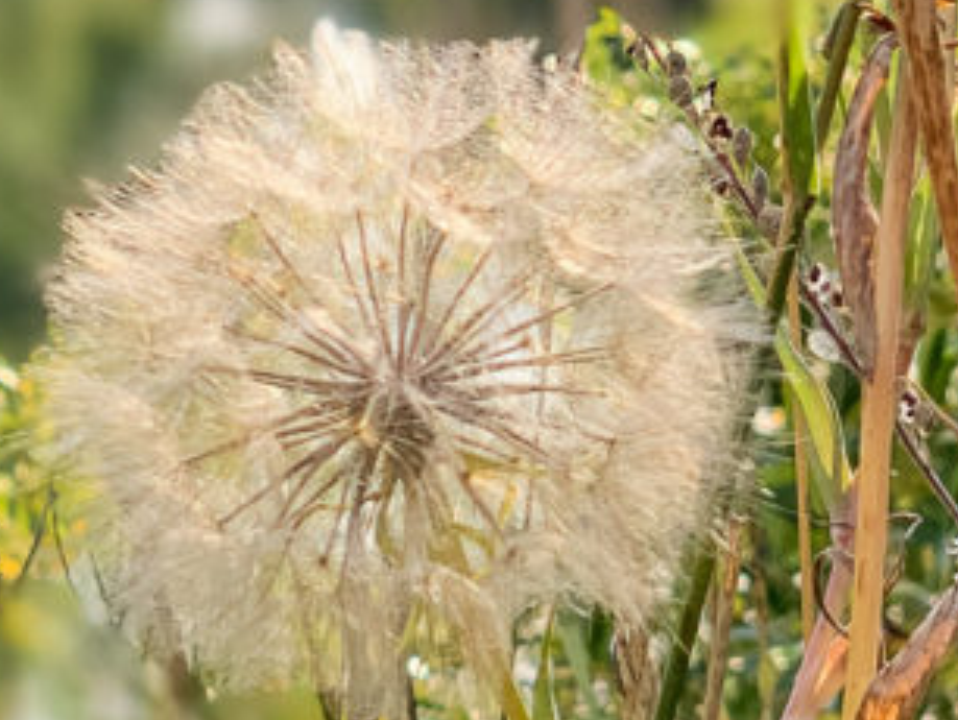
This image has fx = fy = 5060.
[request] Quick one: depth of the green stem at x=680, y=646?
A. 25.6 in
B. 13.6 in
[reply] A.
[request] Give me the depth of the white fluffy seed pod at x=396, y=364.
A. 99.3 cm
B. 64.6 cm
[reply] B.
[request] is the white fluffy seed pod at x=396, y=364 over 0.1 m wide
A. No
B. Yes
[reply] A.
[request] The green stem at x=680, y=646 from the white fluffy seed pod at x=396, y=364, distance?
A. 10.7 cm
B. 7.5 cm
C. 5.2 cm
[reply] C.
